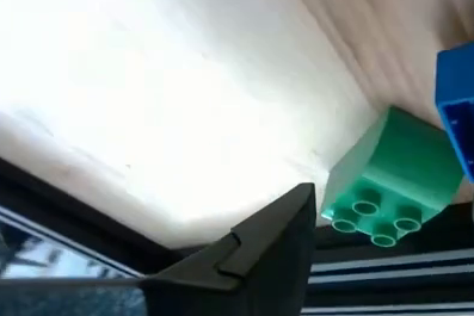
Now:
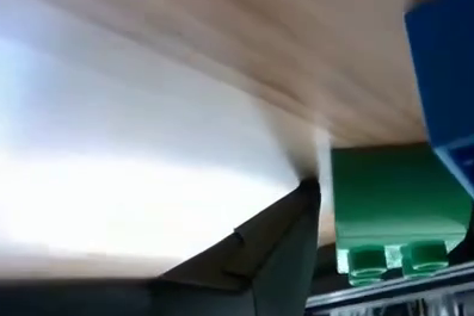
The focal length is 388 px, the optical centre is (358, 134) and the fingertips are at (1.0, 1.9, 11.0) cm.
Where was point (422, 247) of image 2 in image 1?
[404, 206]
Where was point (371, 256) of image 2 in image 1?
[369, 195]
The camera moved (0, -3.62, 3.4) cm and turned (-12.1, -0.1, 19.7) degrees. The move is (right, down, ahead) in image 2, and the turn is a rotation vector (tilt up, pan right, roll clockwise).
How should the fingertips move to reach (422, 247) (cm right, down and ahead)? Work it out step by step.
In image 1: (404, 206)
Lens distortion: small
Without the rotation = (404, 206) rotated by (12.1, 0.1, -19.7) degrees = (412, 105)
Parallax in y = 105 - 247 = -142 px
Pixels from centre = 105 - 134 = -29 px
Depth = (focal length * move down - pixels from centre * move ahead) / parallax = (388 * (-3.62) - (-29) * 3.4) / (-142) = (-1404.56 - (-98.6)) / (-142) = -1305.96 / (-142) = 9.2 cm
Right of the camera = (x - centre x) * depth / focal length = (422 - 358) * 9.2 / 388 = 1.5 cm
Down from the camera = (y - centre y) * depth / focal length = (247 - 134) * 9.2 / 388 = 2.7 cm
Offset = (right, down, depth) - fingertips = (1.5, 2.7, 9.2) - (1.0, 1.9, 11.0) = (0.5, 0.8, -1.8) cm
Between the fingers? yes
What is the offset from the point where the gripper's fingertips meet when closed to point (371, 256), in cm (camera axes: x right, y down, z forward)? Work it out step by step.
In image 1: (369, 195)
Lens distortion: small
Without the rotation = (369, 195) rotated by (12.1, 0.1, -19.7) degrees = (375, 107)
Parallax in y = 107 - 256 = -149 px
Pixels from centre = 107 - 134 = -27 px
Depth = (focal length * move down - pixels from centre * move ahead) / parallax = (388 * (-3.62) - (-27) * 3.4) / (-149) = (-1404.56 - (-91.8)) / (-149) = -1312.76 / (-149) = 8.8 cm
Right of the camera = (x - centre x) * depth / focal length = (371 - 358) * 8.8 / 388 = 0.3 cm
Down from the camera = (y - centre y) * depth / focal length = (256 - 134) * 8.8 / 388 = 2.8 cm
Offset = (right, down, depth) - fingertips = (0.3, 2.8, 8.8) - (1.0, 1.9, 11.0) = (-0.7, 0.9, -2.2) cm
Between the fingers? yes
